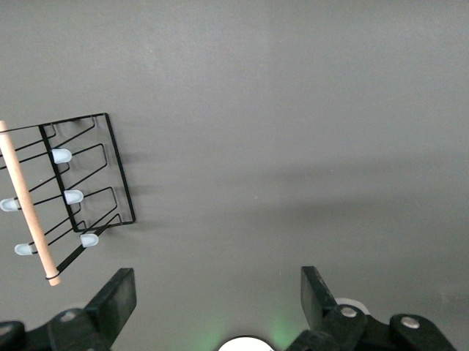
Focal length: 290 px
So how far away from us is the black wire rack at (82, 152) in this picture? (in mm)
551mm
